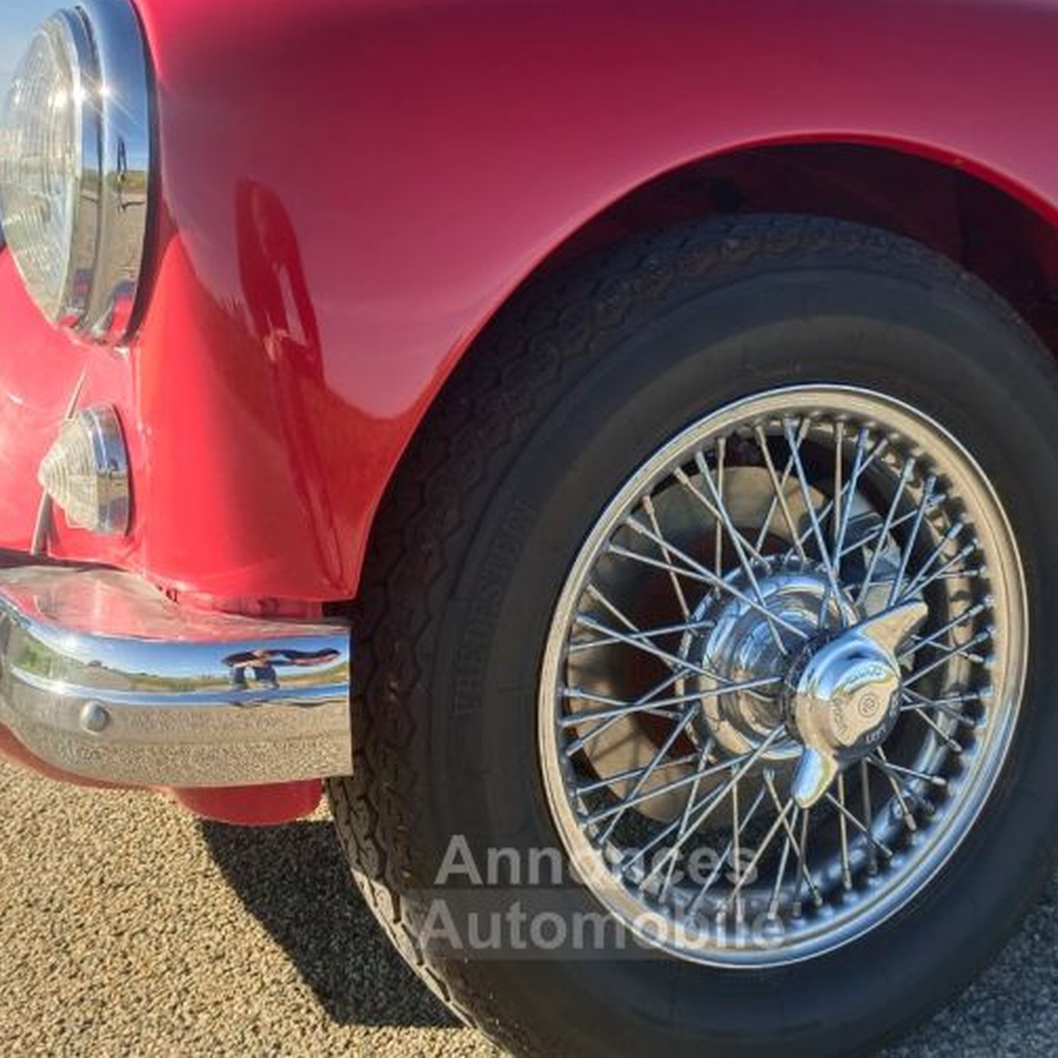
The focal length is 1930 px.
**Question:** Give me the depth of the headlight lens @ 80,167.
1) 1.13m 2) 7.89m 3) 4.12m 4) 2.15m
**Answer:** 1

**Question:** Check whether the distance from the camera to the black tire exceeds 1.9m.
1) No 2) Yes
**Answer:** 1

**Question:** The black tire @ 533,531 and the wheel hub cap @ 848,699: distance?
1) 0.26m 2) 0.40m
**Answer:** 1

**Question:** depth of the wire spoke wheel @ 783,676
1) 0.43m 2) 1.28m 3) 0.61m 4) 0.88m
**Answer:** 2

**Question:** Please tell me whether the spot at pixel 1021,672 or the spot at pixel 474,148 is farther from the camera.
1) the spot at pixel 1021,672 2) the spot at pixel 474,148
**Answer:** 1

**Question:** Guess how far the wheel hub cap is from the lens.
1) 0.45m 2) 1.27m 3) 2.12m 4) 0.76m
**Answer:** 2

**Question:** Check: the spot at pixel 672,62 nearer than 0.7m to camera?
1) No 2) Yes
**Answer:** 1

